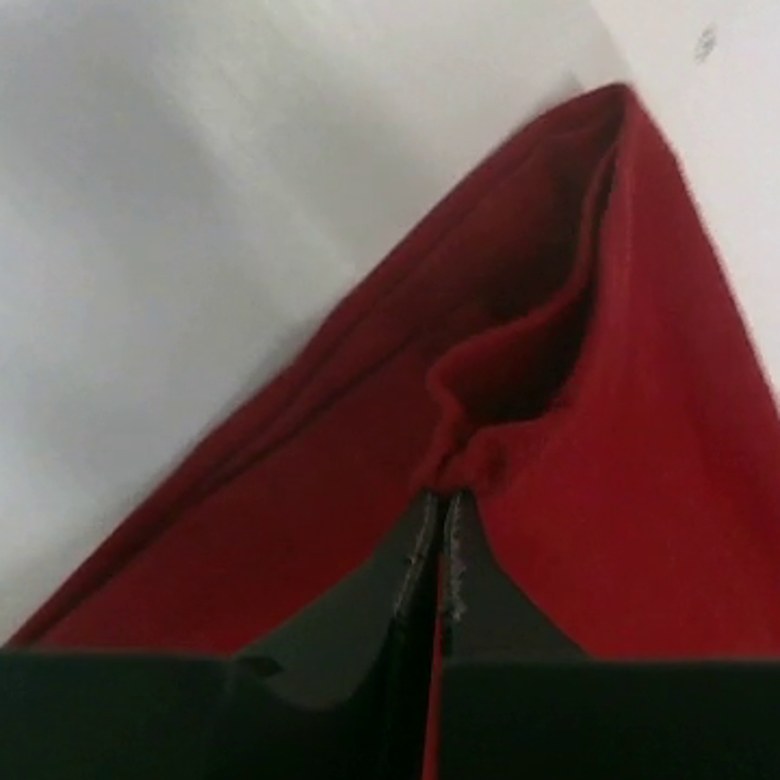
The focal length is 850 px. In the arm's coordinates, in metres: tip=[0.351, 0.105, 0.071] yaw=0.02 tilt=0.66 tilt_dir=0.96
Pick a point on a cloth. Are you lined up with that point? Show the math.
Cloth: pixel (651, 445)
Where the gripper would land, going straight down: (354, 405)
Gap right in the picture ≈ 0.080 m
Gap up in the picture ≈ -0.023 m
Picture right, in the arm's axes = (cos(yaw), sin(yaw)) = (cos(0.02), sin(0.02)) = (1.000, 0.020)
Picture up, in the arm's axes = (-sin(yaw), cos(yaw)) = (-0.020, 1.000)
Move = gap right × picture right + gap up × picture up = 0.080 × (1.000, 0.020) + (-0.023) × (-0.020, 1.000) = (0.080, -0.021) m
Goal = tip + move = (0.351, 0.105) + (0.080, -0.021) = (0.431, 0.084) m
Distance to move = √(0.080² + (-0.021)²) = 0.083 m
Lined up (within 0.02 m)? 0.083 ≥ 0.02, so no
